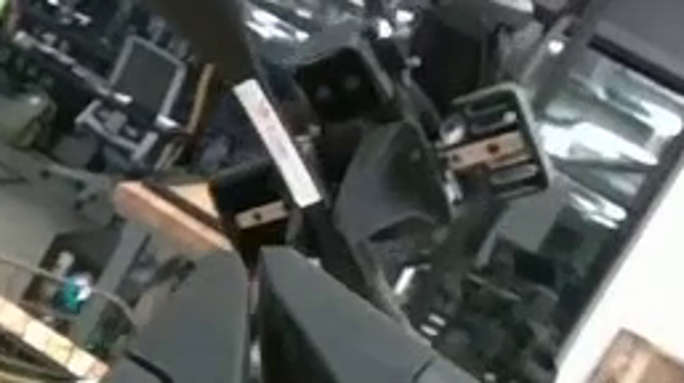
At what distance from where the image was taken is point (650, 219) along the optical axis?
5311 millimetres

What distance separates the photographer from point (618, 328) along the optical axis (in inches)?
208.84

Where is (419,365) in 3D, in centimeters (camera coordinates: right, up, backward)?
(0.6, -1.5, -7.7)

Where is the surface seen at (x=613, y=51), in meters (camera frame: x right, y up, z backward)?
(1.563, 0.836, -5.414)

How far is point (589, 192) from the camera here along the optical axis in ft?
17.854

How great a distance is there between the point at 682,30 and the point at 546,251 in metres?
1.489

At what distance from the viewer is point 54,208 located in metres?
4.680

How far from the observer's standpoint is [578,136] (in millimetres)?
5438

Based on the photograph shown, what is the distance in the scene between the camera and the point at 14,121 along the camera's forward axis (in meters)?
5.116

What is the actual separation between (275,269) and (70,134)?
17.534ft

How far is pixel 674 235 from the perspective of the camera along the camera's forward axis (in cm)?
526.8

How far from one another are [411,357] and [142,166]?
4.706 meters

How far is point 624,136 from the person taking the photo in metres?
5.416

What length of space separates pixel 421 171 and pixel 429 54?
10.5 centimetres

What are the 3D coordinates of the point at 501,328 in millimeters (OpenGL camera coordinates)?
(384, -341, -2298)

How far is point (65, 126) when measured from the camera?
5.160m
